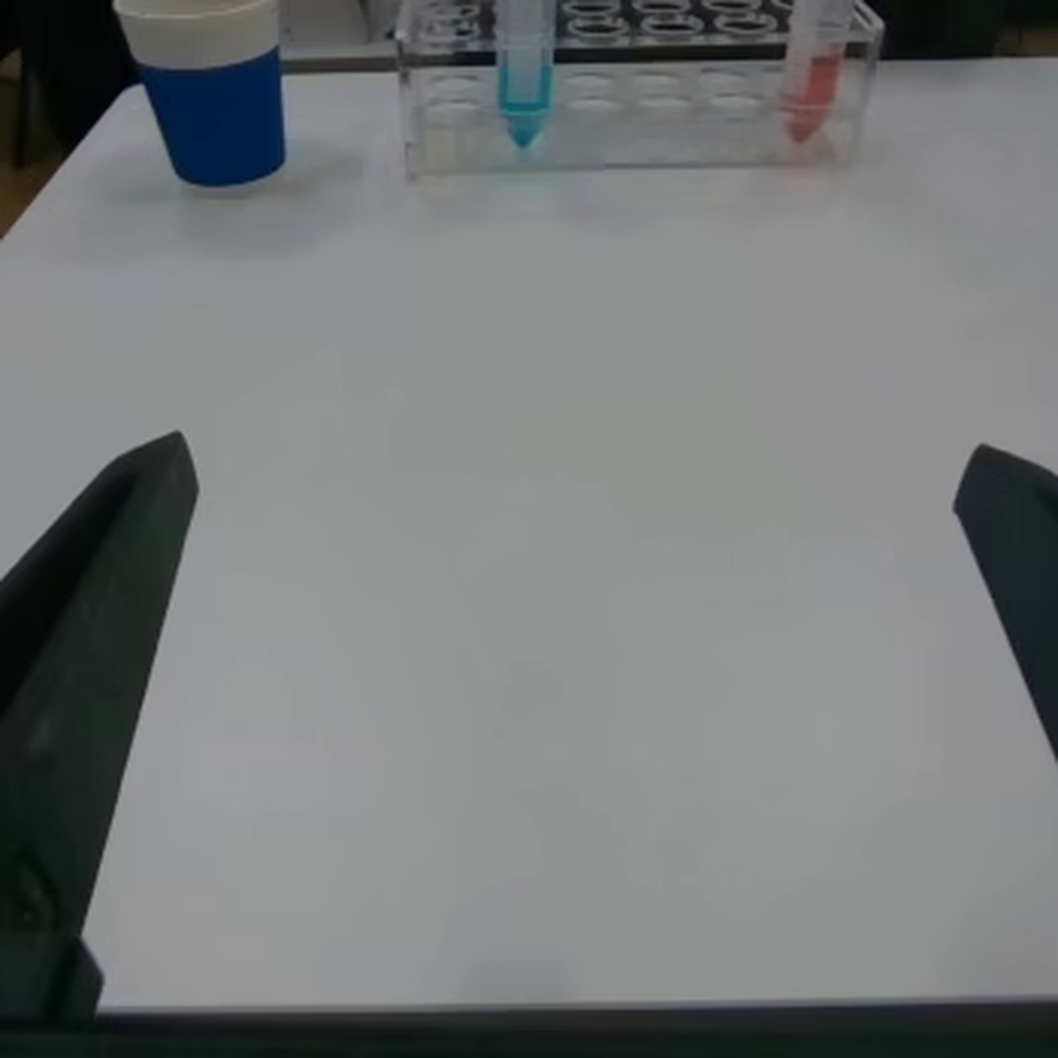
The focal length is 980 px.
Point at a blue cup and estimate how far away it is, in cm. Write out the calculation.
Location: (210, 122)
Edge pixels: (144, 84), (280, 76)
Apparent span = √((280 - 144)² + (84 - 76)²) = 136 px
True span ≈ 6.3 cm
Distance from the camera = focal length × true span / apparent span = 980 × 6.3 / 136 = 45.4 cm
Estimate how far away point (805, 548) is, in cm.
31.0
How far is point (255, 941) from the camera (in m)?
0.22
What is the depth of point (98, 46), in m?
2.04
